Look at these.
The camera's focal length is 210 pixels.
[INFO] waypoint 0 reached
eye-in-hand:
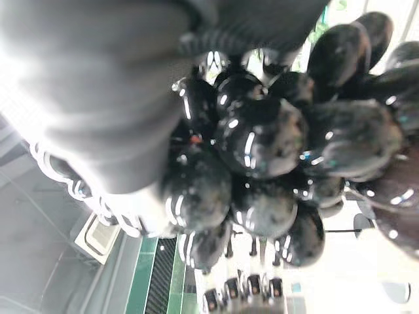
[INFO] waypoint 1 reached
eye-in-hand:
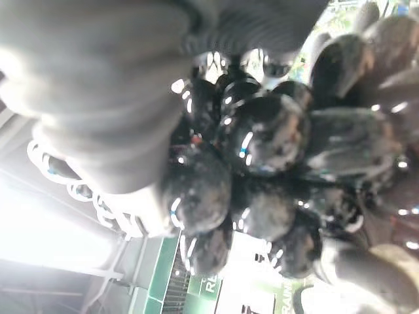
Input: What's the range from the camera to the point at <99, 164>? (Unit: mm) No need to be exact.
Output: About 66mm from the camera.
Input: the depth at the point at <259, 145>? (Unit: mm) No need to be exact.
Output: The depth is 68mm.
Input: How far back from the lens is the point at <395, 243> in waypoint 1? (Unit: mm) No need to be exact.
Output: Depth: 86mm.
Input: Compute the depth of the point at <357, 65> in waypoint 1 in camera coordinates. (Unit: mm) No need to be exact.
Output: 79mm from the camera.
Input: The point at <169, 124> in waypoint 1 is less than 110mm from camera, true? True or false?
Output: True
